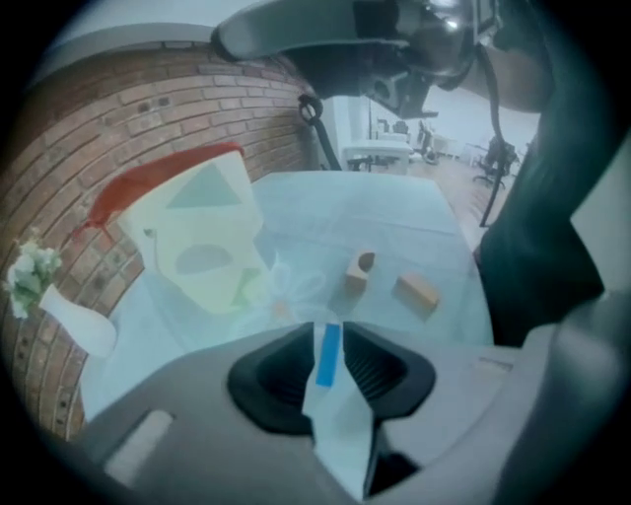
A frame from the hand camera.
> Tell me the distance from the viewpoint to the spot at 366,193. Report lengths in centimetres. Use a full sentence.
The depth of the spot at 366,193 is 41.7 centimeters.
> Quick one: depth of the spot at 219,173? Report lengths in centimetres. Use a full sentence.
The spot at 219,173 lies at roughly 11.7 centimeters from the camera.
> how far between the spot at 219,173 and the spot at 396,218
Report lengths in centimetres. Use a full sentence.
A straight line from the spot at 219,173 to the spot at 396,218 would be 33.3 centimeters long.
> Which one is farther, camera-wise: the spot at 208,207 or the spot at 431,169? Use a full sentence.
From the camera's viewpoint, the farther of the spot at 208,207 and the spot at 431,169 is the spot at 431,169.
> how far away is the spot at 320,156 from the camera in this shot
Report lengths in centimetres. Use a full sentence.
Seen from the camera, the spot at 320,156 lies at a depth of 113.8 centimeters.
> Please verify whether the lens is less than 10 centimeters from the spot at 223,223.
No.
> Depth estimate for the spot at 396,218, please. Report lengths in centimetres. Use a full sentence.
The distance between the lens and the spot at 396,218 is 31.4 centimeters.
